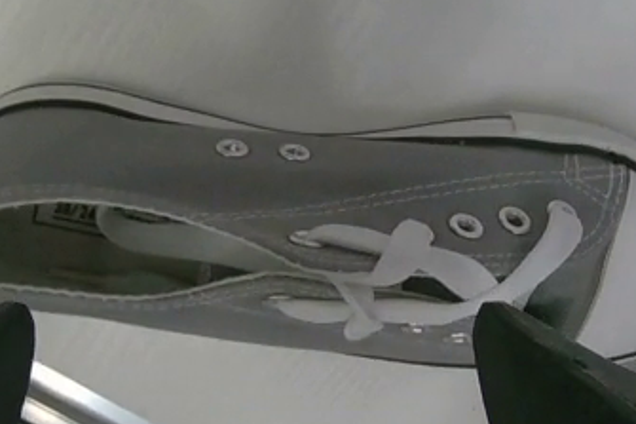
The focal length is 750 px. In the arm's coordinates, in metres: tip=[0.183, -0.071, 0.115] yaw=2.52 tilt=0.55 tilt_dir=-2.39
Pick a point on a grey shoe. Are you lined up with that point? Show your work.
Grey shoe: pixel (90, 202)
Where the gripper would land: (235, 255)
Gap right in the image ≈ -0.034 m
Gap up in the image ≈ 0.014 m
Image right, in the arm's axes = (cos(yaw), sin(yaw)) = (cos(2.52), sin(2.52)) = (-0.813, 0.582)
Image up, in the arm's axes = (-sin(yaw), cos(yaw)) = (-0.582, -0.813)
Move = gap right * image right + gap up * image up = -0.034 * (-0.813, 0.582) + 0.014 * (-0.582, -0.813) = (0.019, -0.031) m
New position = tip + move = (0.183, -0.071) + (0.019, -0.031) = (0.202, -0.102) m
Length of the move = sqrt(0.019^2 + (-0.031)^2) = 0.036 m
Lined up (within 0.02 m)? 0.036 >= 0.02, so no
